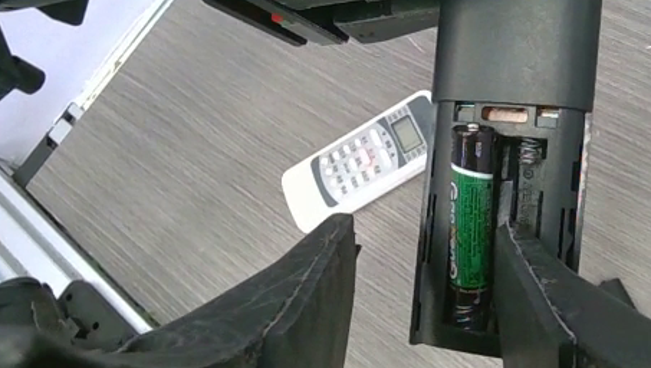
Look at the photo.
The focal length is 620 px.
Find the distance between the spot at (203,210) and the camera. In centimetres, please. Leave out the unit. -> 52.5
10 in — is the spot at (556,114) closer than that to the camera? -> Yes.
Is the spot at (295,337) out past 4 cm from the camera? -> Yes.
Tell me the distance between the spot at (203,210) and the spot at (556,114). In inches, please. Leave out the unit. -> 16.4
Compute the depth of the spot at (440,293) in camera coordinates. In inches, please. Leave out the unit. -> 5.8
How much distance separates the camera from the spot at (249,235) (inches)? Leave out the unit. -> 19.6
